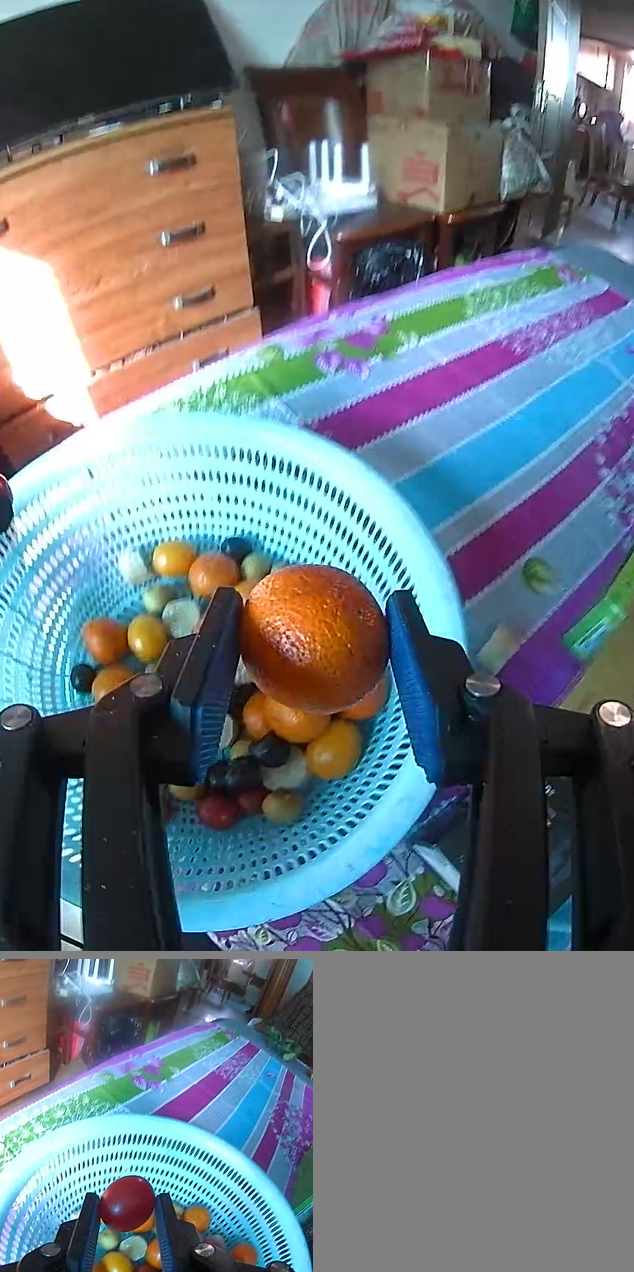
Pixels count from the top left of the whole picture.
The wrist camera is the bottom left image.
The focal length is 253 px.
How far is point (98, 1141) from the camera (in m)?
0.284
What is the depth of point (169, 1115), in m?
0.488
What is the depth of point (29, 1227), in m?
0.236
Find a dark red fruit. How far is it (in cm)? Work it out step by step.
Pixel: (126, 1208)
Endpoints: (103, 1222), (150, 1184)
Span in the image = sqrt((150 - 103)**2 + (1222 - 1184)**2) = 60 px
Real span ~ 2.9 cm
Distance from the camera = focal length * real span / span in the image = 253 * 2.9 / 60 = 12.2 cm
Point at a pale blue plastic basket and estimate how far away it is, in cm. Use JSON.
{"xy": [62, 1143], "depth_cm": 25.0}
